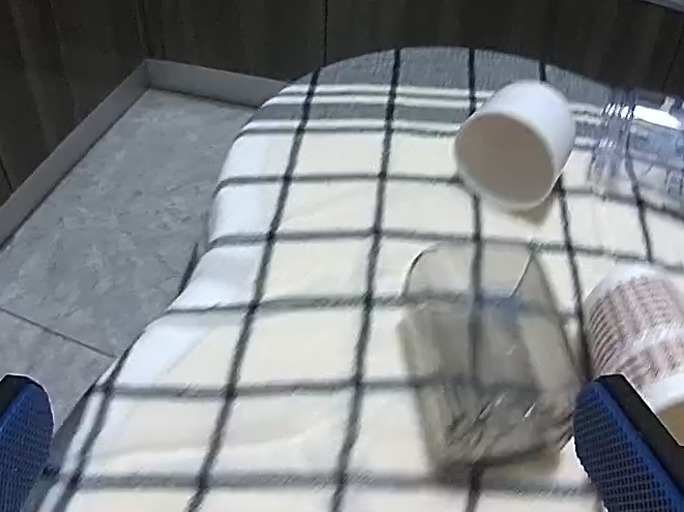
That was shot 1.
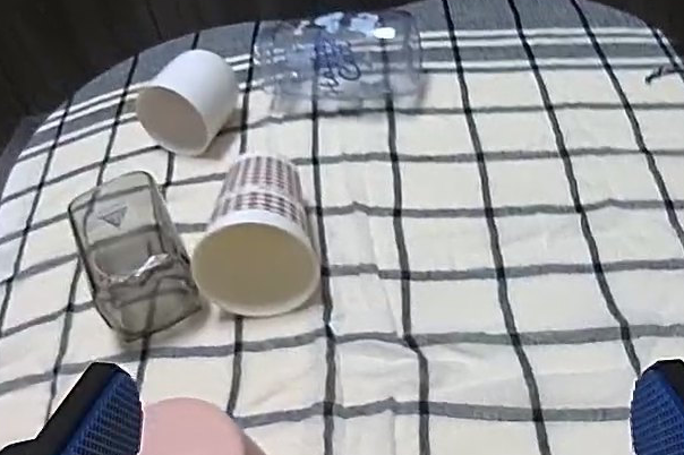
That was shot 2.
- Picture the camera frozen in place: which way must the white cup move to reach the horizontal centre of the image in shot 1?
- Left.
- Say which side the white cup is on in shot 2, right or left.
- Left.
